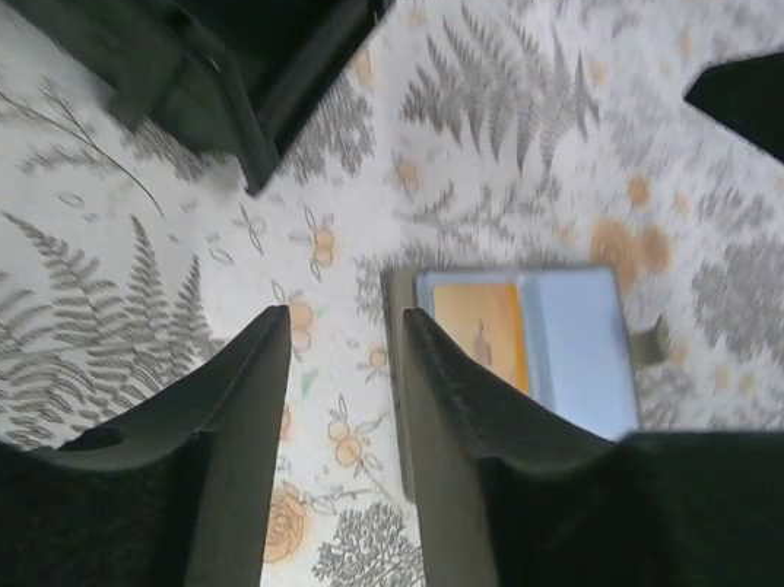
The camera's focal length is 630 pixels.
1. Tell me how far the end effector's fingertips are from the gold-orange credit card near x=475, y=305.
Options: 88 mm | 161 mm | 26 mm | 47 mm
161 mm
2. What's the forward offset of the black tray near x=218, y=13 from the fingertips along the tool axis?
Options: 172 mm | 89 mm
172 mm
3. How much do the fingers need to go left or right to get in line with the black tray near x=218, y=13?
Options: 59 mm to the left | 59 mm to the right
59 mm to the left
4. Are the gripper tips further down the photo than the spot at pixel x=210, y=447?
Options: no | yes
no
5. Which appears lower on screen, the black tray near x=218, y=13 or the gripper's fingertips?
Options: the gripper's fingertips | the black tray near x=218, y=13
the gripper's fingertips
